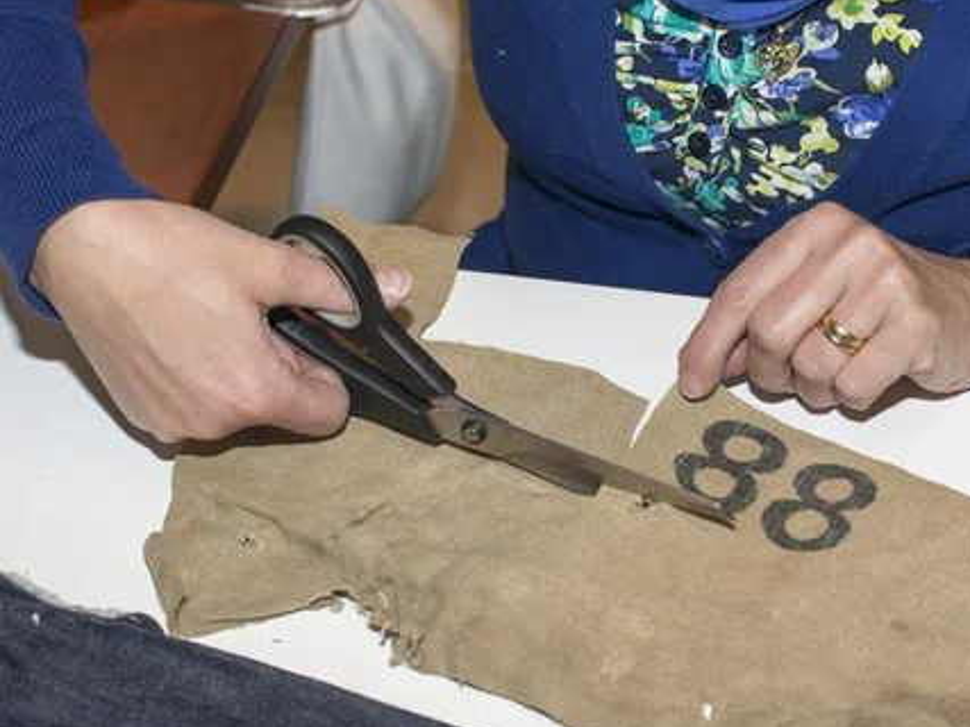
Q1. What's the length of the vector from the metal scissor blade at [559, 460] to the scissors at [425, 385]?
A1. roughly 55 mm

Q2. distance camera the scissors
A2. roughly 915 mm

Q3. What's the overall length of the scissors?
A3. roughly 193 mm

